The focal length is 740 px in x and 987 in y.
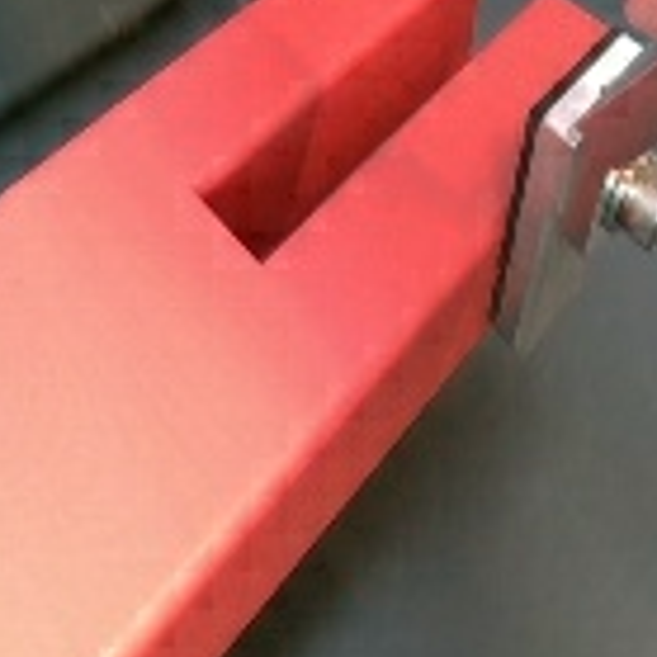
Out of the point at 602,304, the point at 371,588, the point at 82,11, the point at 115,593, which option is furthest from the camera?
the point at 82,11

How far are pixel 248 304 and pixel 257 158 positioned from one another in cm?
2.8

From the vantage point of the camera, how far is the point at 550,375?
16.9 centimetres

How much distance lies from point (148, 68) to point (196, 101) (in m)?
0.097

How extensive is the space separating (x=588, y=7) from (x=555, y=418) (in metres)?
0.121

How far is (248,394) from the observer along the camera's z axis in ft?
0.358

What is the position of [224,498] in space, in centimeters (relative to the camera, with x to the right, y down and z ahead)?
(-1.4, 1.7, 10.1)

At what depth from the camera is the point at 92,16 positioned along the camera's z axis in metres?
0.214

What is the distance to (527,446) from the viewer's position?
0.529 feet

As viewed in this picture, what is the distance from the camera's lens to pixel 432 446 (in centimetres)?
16.2

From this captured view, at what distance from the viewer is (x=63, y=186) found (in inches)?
4.95

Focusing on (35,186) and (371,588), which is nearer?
(35,186)

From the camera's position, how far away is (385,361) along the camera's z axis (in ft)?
0.375

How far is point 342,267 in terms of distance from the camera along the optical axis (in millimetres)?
120

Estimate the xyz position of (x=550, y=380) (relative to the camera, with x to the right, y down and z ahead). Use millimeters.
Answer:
(51, 9, 169)

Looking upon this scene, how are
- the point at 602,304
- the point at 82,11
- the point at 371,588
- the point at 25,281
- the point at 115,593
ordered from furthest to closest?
the point at 82,11
the point at 602,304
the point at 371,588
the point at 25,281
the point at 115,593

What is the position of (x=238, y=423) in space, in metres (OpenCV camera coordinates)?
(-0.013, 0.010, 0.107)

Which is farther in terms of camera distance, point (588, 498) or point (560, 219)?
point (588, 498)

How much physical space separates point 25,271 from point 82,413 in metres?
0.023

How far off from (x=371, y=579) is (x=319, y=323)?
5.1 centimetres

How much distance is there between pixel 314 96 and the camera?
0.141 m

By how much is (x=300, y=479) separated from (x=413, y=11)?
0.082m

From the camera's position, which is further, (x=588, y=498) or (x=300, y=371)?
(x=588, y=498)
